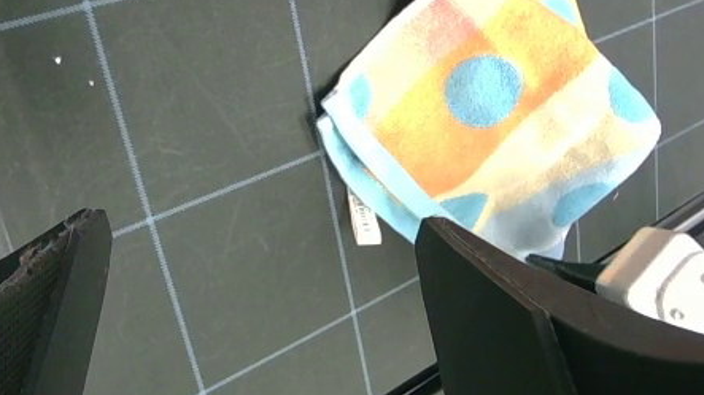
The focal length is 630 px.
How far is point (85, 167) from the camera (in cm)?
29.4
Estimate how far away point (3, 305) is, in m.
0.09
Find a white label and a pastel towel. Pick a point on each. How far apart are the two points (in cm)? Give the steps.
White label: at (361, 214), depth ≈ 37.6 cm
Pastel towel: at (482, 115), depth ≈ 36.4 cm
Offset in the image plane ≈ 9.1 cm
Depth offset = 37.6 - 36.4 = 1.2 cm
Straight-line distance = sqrt(offset in the image plane^2 + depth offset^2) = sqrt(9.1^2 + 1.2^2) = 9.2 cm
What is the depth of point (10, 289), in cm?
9.4
